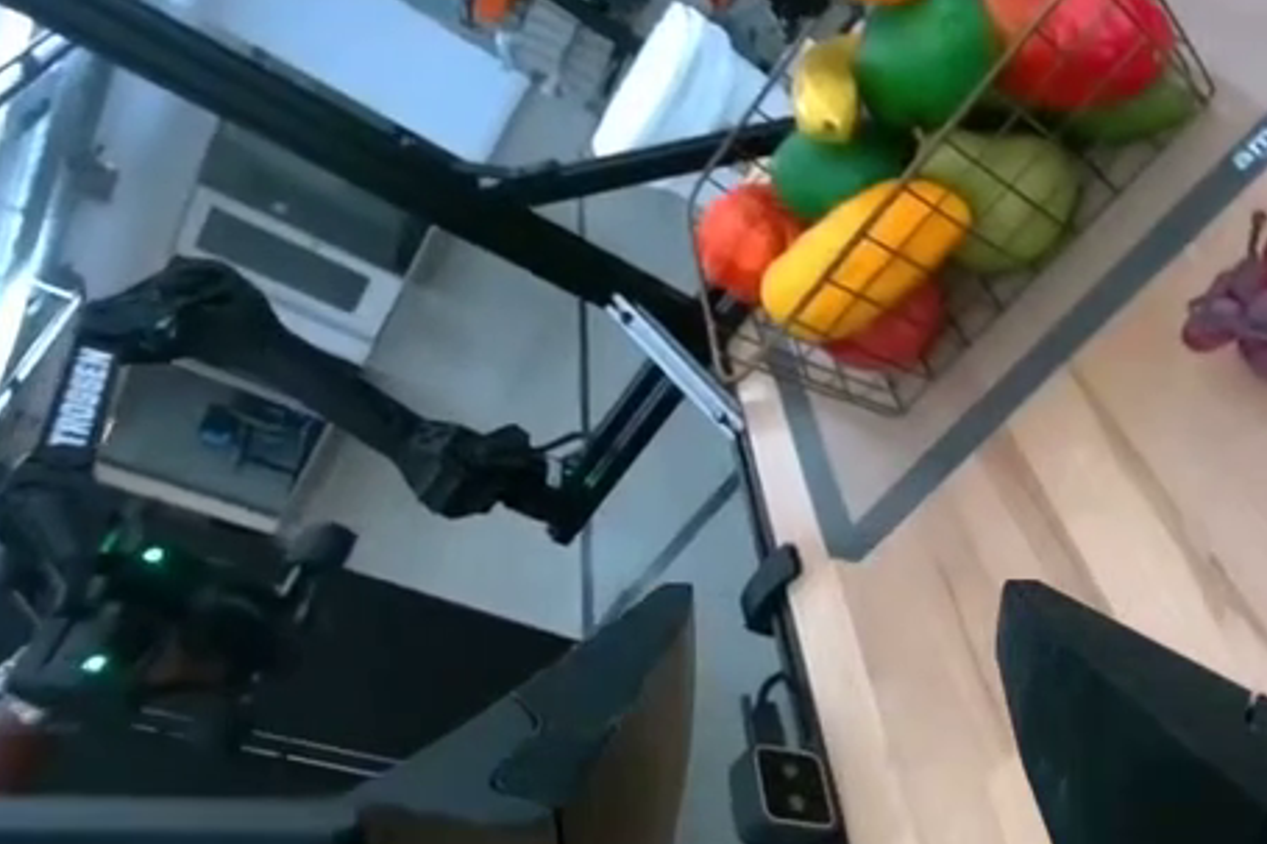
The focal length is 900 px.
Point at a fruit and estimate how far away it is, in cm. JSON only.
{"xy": [931, 43], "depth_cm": 41.7}
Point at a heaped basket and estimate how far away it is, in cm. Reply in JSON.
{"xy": [881, 235], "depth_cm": 44.6}
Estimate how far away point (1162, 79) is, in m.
0.440
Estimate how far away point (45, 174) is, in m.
4.440
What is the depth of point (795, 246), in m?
0.473
